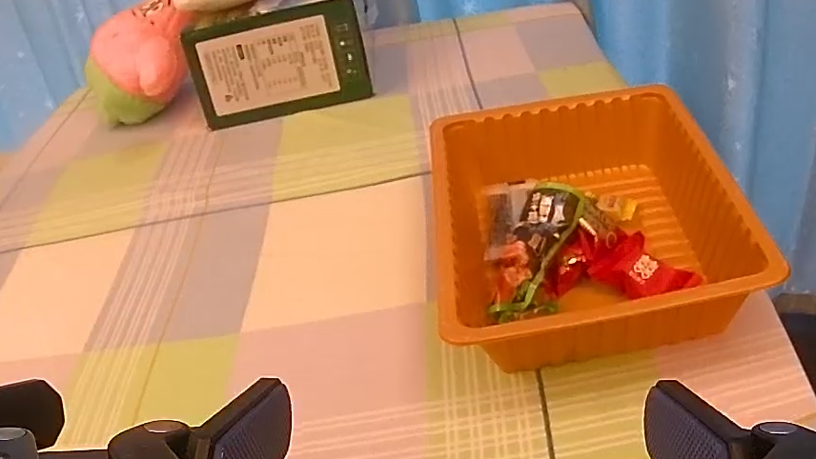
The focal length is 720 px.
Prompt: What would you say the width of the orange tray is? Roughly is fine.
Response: 213 mm

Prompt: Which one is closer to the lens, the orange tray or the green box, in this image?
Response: the orange tray

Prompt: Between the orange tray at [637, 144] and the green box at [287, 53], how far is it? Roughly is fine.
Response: 394 mm

